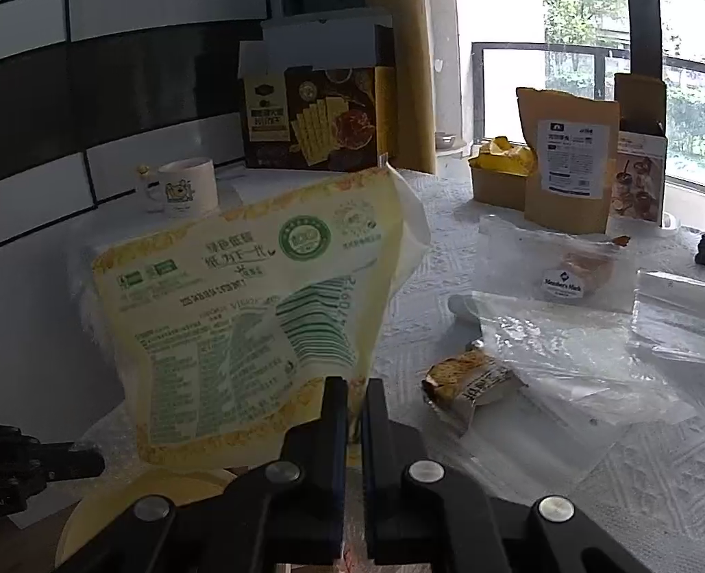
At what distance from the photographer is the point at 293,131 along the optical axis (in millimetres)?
839

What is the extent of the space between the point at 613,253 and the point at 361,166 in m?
0.577

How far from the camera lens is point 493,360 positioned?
25.0 cm

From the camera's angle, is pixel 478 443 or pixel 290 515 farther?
pixel 478 443

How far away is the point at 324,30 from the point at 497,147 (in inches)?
18.92

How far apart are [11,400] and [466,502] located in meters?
1.065

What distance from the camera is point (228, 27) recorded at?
2.862 feet

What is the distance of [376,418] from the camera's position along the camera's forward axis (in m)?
0.101

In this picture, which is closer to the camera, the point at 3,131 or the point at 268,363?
the point at 268,363

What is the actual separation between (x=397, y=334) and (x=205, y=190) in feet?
1.522

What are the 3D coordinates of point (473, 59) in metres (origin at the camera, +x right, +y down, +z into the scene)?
(0.743, -1.375, 2.222)

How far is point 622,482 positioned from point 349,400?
0.179 m

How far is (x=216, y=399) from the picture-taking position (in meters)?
0.133

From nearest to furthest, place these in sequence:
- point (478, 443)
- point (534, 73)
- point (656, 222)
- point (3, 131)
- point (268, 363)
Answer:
point (268, 363) < point (478, 443) < point (656, 222) < point (3, 131) < point (534, 73)

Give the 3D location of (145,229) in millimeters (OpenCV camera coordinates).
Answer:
(-329, -89, 608)

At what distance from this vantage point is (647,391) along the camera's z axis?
23.6 cm

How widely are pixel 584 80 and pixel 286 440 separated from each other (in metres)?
2.420

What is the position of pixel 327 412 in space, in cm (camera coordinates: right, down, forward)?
(-0.6, 3.2, 10.2)

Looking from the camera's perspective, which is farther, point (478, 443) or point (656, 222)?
point (656, 222)

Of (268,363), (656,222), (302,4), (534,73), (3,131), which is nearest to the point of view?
(268,363)

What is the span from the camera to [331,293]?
0.128 m

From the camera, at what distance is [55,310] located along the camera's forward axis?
759mm

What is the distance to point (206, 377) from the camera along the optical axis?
135 millimetres
